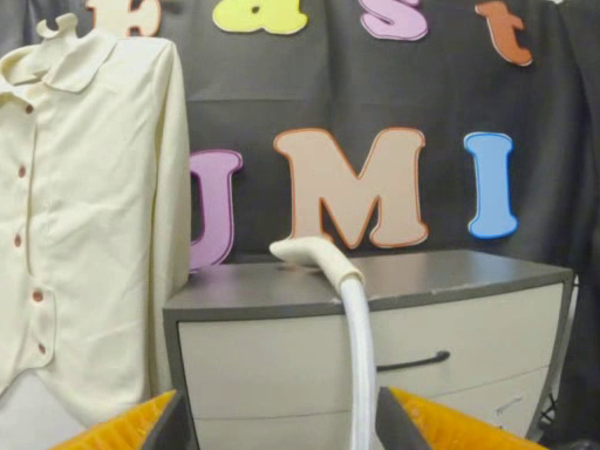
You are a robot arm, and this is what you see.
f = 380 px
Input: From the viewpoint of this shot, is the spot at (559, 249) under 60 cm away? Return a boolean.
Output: False
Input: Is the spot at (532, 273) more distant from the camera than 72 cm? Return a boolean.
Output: False
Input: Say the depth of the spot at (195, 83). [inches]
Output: About 30.8 in
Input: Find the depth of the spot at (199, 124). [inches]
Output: About 30.9 in
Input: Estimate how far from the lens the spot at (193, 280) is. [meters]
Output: About 0.540 m
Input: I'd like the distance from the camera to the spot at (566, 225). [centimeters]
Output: About 92.2 cm
